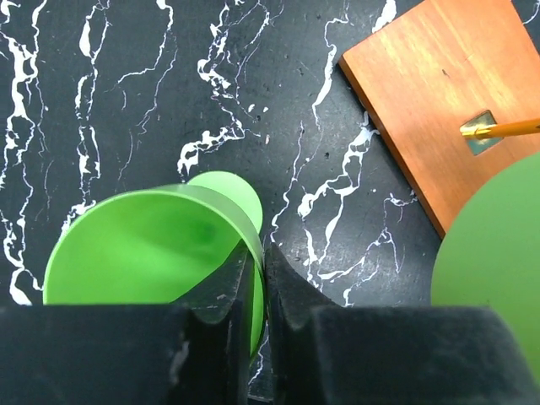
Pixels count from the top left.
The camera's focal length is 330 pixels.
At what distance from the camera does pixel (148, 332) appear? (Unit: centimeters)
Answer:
The depth of pixel (148, 332) is 3.2 centimeters.
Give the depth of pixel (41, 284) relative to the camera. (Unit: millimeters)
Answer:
Seen from the camera, pixel (41, 284) lies at a depth of 294 millimeters.
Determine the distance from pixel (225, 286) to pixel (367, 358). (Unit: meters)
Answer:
distance from pixel (225, 286) to pixel (367, 358) is roughly 0.065 meters
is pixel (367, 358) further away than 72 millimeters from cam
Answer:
No.
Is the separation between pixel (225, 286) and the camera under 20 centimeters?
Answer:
Yes.
